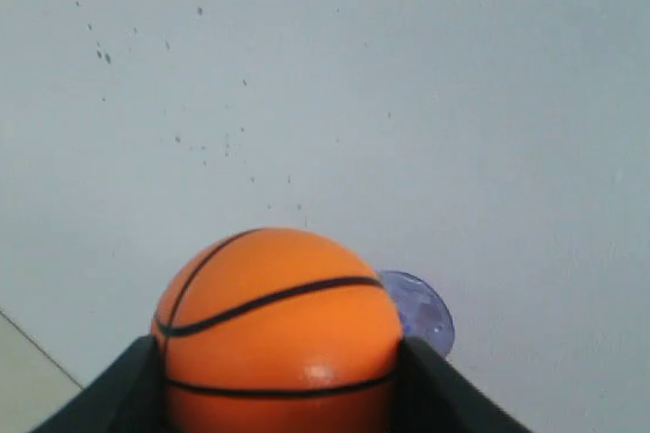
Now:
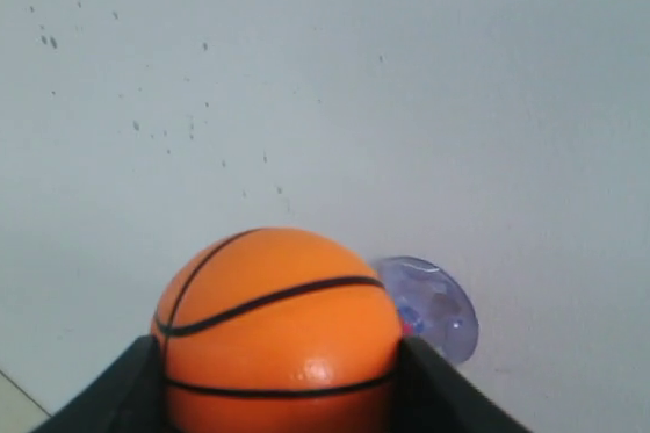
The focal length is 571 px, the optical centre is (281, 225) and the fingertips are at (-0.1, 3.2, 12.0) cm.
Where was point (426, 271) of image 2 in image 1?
[414, 283]
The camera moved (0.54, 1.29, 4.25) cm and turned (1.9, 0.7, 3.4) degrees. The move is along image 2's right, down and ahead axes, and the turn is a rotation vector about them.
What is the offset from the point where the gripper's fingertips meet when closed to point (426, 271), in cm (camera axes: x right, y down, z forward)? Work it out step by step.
Match in image 1: (414, 283)
Lens distortion: small
With the camera's turn undone = (414, 283) rotated by (-1.9, -0.7, -3.4) degrees = (411, 294)
Parallax in y = 294 − 271 = 23 px
Pixels from centre = 294 − 225 = 69 px
Depth = (focal length × move down − pixels from centre × move ahead) / parallax = (571 × 1.29 − 69 × 4.25) / 23 = (736.59 − 293.25) / 23 = 443.34 / 23 = 19.3 cm
Right of the camera = (x − centre x) × depth / focal length = (426 − 281) × 19.3 / 571 = 4.9 cm
Down from the camera = (y − centre y) × depth / focal length = (271 − 225) × 19.3 / 571 = 1.6 cm
Offset = (right, down, depth) − fingertips = (4.9, 1.6, 19.3) − (-0.1, 3.2, 12.0) = (5.0, -1.6, 7.3) cm
Would the fingertips close on that exact spot? no
